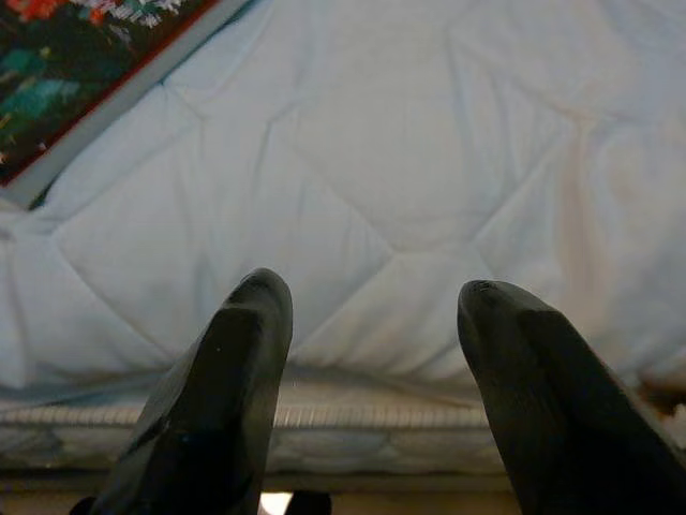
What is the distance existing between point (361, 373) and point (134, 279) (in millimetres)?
121

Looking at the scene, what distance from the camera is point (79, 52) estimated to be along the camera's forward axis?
23.4cm

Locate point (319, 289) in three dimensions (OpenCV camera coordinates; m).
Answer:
(-0.011, 0.016, 0.207)

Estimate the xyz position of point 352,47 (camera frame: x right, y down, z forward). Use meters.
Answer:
(0.005, -0.119, 0.251)

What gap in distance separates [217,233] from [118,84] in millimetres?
104

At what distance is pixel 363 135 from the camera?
222mm

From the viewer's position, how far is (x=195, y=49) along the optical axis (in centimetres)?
24.7

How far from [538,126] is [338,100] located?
0.106 meters

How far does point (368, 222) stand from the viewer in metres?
0.208

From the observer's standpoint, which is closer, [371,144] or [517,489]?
[517,489]

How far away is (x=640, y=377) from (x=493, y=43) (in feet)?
0.656

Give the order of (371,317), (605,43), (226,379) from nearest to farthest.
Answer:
(226,379)
(371,317)
(605,43)

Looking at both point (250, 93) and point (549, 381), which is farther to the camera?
point (250, 93)

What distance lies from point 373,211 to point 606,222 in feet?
0.373

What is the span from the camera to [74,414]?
256 mm

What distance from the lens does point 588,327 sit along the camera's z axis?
21.2 centimetres

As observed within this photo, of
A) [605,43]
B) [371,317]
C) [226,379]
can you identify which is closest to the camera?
[226,379]

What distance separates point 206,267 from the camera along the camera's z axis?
0.205 metres

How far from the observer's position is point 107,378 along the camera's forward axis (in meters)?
0.228

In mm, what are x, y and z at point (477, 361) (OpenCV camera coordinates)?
(29, 23, 95)

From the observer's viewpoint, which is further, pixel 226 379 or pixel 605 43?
pixel 605 43

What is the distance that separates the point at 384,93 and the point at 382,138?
0.100ft

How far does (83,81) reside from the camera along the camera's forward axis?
0.229m
